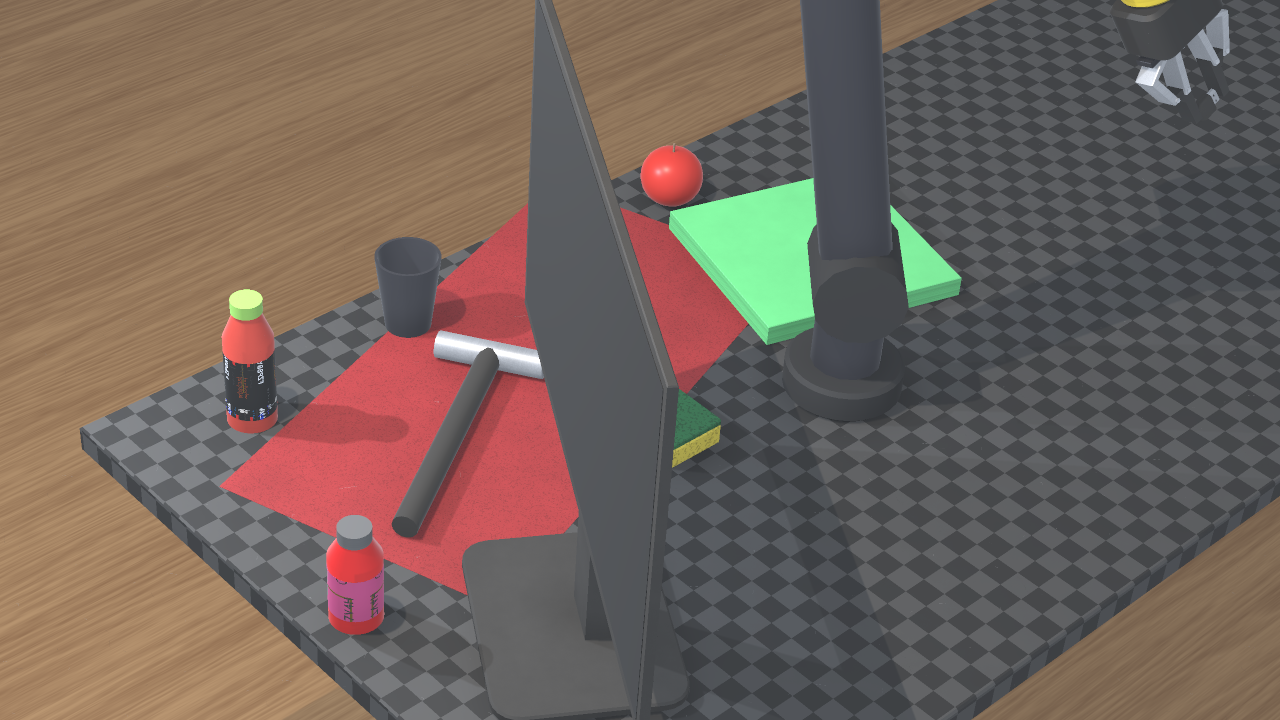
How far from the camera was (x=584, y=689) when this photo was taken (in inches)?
77.55

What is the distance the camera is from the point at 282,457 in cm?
219.4

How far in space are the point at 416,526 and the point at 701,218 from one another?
1.844 ft

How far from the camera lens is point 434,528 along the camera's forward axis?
213.0 centimetres

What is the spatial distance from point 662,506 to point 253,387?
69.8 cm

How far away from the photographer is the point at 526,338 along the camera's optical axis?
2.358 m

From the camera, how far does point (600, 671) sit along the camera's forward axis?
1.987 meters

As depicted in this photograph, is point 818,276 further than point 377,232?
No

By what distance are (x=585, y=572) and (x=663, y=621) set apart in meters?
0.098

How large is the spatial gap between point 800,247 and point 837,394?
0.842 ft

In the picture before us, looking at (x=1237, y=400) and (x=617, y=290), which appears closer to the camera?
(x=617, y=290)

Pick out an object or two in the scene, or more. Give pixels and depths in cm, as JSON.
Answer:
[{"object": "bottle", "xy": [355, 577], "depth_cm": 197.8}, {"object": "cup", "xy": [407, 284], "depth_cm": 229.6}]

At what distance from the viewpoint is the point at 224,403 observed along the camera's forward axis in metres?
2.251

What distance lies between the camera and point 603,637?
2018 millimetres

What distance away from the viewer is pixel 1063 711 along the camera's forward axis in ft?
9.403

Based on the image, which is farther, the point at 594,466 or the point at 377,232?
the point at 377,232

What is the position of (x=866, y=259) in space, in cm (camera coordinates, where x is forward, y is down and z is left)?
(218.8, -9.3, -21.0)

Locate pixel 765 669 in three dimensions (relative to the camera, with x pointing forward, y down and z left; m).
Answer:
(2.015, 0.265, -0.107)
